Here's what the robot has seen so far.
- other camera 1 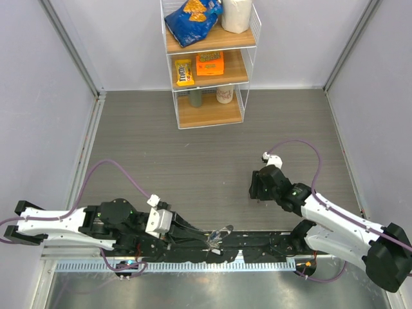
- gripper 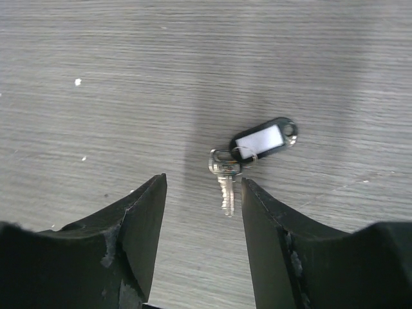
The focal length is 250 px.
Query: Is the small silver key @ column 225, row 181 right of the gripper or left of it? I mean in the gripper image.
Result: That's right.
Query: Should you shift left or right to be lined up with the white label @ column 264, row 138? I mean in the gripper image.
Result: I'm going with right.
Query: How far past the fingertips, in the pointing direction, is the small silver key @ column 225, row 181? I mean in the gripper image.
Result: 0.9 inches ahead.
